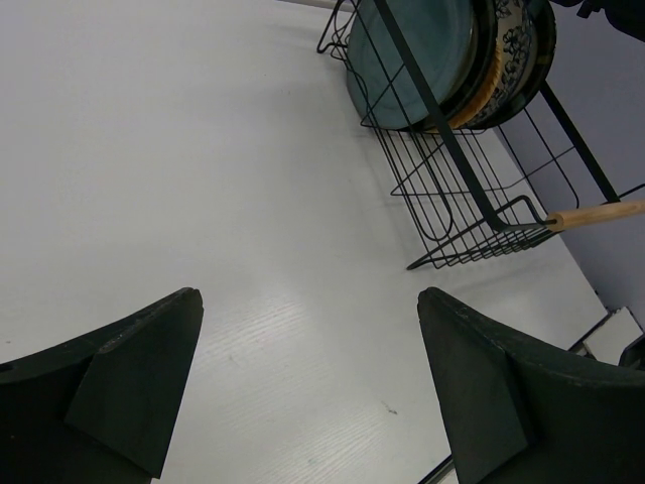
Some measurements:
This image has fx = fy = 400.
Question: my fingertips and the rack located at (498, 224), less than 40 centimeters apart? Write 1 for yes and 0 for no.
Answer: 1

